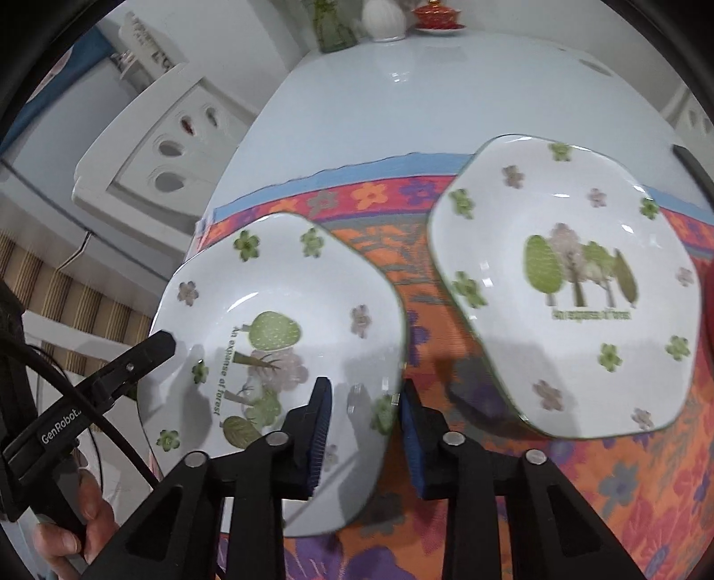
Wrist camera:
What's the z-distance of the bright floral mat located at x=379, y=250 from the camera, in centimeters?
~16.7 centimeters
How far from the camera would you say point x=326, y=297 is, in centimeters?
~15.3 centimeters
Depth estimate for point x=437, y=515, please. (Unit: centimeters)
~10.9 centimeters
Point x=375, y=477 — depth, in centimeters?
~9.6 centimeters
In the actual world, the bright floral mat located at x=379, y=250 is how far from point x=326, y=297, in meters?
~0.046 meters
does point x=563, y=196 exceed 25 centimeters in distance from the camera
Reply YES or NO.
NO
